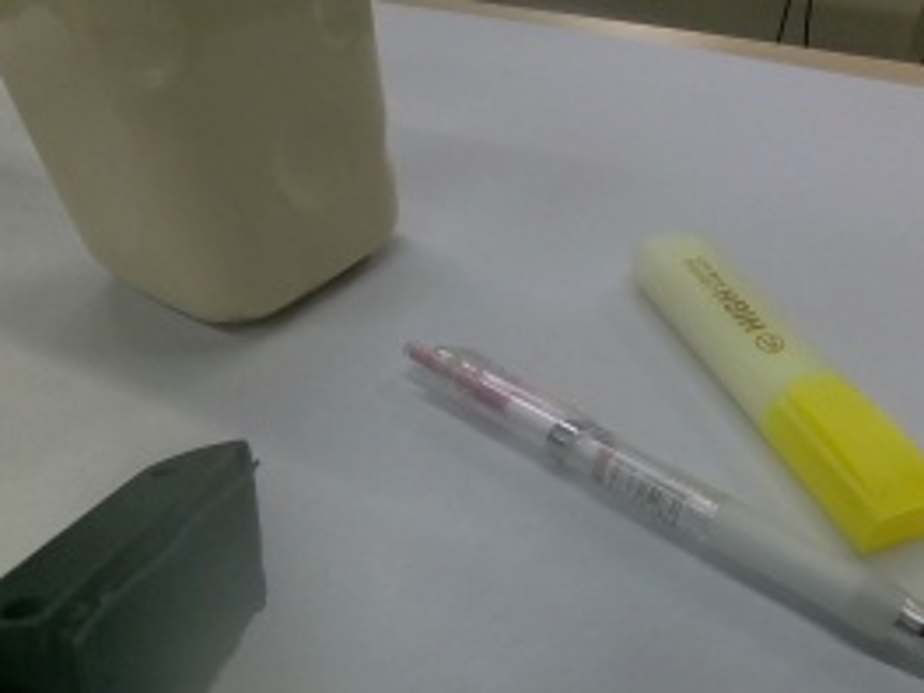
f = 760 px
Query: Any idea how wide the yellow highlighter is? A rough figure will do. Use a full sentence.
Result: A gripper closing on the yellow highlighter needs an opening of about 2 centimeters.
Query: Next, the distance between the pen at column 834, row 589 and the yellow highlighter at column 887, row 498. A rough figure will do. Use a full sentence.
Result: distance from the pen at column 834, row 589 to the yellow highlighter at column 887, row 498 is roughly 2 centimeters
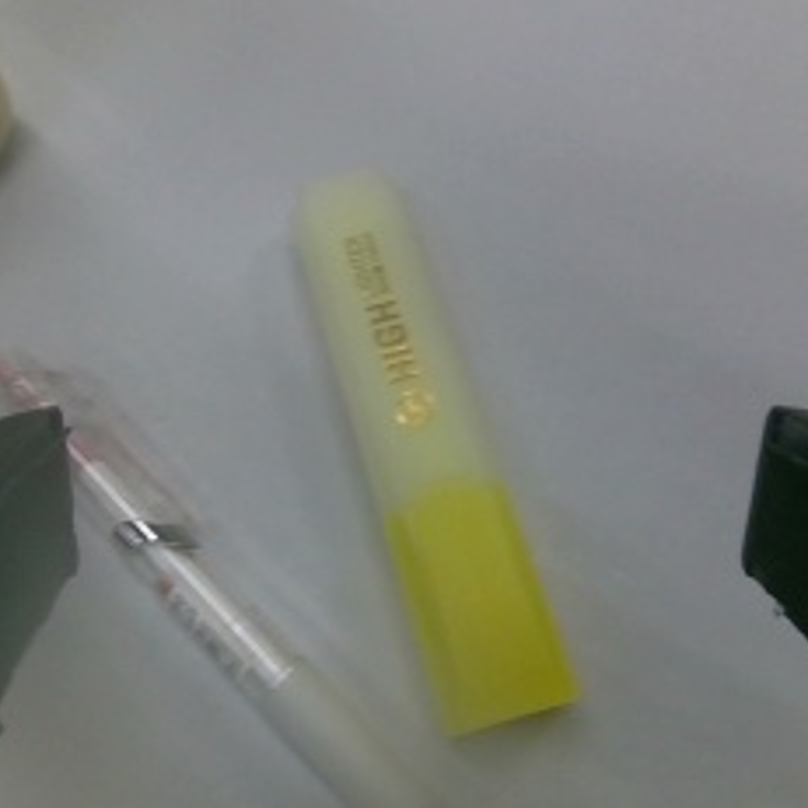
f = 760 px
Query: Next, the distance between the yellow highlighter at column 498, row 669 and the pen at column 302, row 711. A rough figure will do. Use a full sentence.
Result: distance from the yellow highlighter at column 498, row 669 to the pen at column 302, row 711 is roughly 3 centimeters
